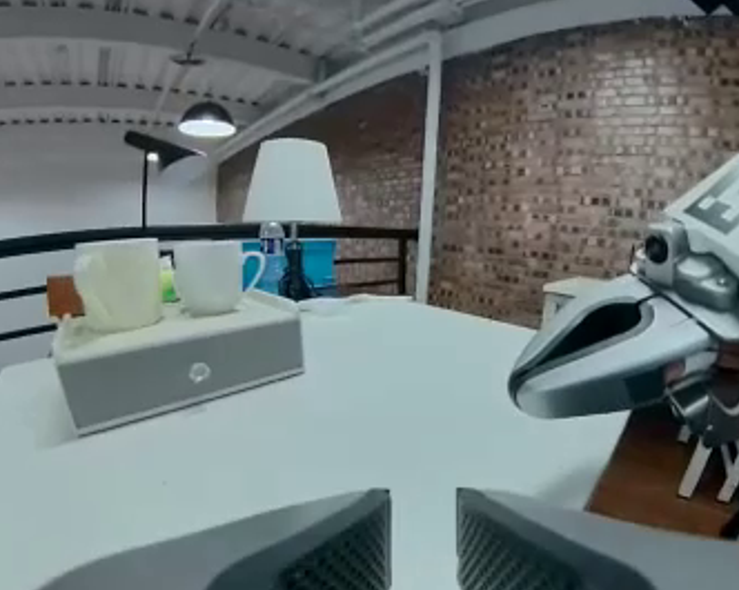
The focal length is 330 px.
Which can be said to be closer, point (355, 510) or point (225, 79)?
point (355, 510)

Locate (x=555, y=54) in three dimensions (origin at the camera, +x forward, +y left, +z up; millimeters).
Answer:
(1762, -1150, 1621)

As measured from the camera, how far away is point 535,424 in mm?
266

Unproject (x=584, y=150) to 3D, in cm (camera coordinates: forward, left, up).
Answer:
(172.7, -127.4, 91.9)

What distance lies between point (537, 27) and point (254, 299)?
2623 millimetres

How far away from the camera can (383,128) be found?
299.3 cm

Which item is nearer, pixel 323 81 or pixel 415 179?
pixel 415 179

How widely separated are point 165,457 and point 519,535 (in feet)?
0.86

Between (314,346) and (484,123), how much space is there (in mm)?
2353

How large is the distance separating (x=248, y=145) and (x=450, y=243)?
4.13 metres

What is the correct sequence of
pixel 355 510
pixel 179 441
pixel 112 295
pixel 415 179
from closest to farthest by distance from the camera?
pixel 355 510 < pixel 179 441 < pixel 112 295 < pixel 415 179

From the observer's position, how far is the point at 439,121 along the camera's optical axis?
8.031ft

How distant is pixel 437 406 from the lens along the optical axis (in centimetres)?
31.2

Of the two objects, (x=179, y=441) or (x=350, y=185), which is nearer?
(x=179, y=441)

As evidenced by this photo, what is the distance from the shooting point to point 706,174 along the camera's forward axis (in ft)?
3.98

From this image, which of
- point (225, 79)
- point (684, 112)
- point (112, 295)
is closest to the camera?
point (112, 295)

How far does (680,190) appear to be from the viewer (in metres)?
1.34

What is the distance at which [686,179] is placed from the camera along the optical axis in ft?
4.27

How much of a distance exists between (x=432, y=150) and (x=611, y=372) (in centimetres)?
262.0

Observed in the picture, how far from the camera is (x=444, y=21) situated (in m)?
2.28

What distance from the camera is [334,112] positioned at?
351.2 centimetres

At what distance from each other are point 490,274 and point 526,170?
30.24 inches

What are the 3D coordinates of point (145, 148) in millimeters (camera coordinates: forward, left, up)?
(855, 638, 419)
